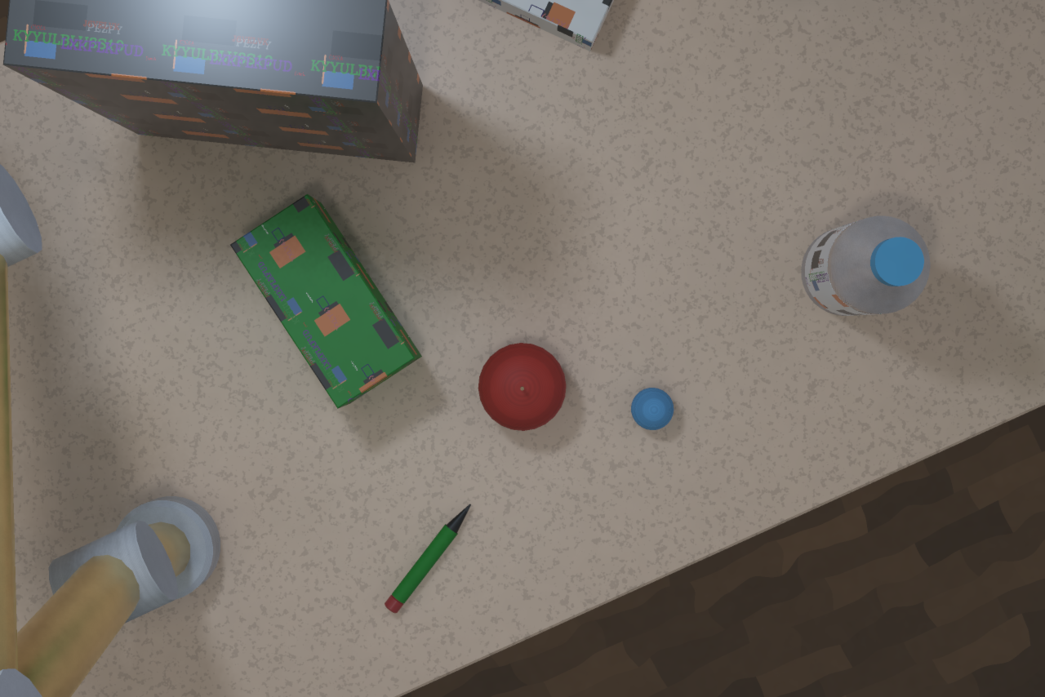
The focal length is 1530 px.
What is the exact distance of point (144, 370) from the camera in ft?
3.589

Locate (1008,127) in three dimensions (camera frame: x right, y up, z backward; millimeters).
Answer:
(347, 157, -1092)

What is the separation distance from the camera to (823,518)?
1.812 meters

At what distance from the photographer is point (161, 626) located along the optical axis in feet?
3.595

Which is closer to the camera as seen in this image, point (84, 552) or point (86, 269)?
point (84, 552)

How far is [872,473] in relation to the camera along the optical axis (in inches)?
43.09

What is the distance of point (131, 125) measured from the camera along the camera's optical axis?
3.397 feet

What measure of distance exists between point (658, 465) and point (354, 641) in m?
0.251

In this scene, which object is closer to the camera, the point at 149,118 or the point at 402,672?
the point at 149,118

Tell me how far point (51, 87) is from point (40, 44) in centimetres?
7.7

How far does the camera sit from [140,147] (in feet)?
3.583

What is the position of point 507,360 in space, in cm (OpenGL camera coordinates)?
(-1.0, -0.8, -104.4)

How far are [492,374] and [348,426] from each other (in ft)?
0.398

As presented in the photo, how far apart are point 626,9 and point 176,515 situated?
0.476 metres

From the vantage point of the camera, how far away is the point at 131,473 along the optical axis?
1.095 m

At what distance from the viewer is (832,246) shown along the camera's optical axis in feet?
3.262

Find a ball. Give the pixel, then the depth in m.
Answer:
(652, 409), 1.064 m

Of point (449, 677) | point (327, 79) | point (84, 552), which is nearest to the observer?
point (327, 79)
